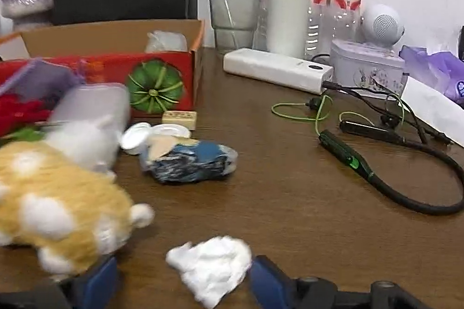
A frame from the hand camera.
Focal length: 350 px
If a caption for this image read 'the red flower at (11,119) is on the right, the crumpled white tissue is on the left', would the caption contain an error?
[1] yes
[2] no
[1]
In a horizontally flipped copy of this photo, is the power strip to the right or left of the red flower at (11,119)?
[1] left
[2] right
[1]
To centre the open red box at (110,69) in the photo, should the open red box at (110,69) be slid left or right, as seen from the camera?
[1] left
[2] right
[2]
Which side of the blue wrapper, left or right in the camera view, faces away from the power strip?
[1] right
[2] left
[2]
